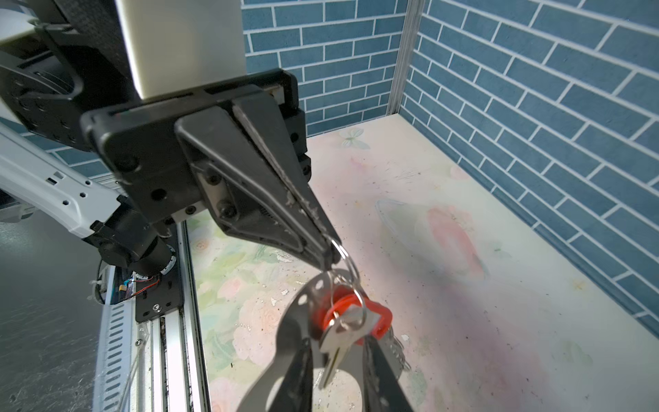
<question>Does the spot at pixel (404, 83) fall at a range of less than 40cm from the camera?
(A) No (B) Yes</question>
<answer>(A) No</answer>
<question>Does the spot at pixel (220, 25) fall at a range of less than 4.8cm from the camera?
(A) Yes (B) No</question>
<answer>(B) No</answer>
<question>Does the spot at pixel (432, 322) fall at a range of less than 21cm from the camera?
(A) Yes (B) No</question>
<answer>(B) No</answer>
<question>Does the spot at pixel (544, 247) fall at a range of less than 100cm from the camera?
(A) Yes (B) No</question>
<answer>(A) Yes</answer>
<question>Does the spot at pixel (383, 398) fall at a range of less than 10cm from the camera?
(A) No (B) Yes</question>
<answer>(B) Yes</answer>
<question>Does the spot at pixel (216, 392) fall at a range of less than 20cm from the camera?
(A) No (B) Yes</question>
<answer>(A) No</answer>
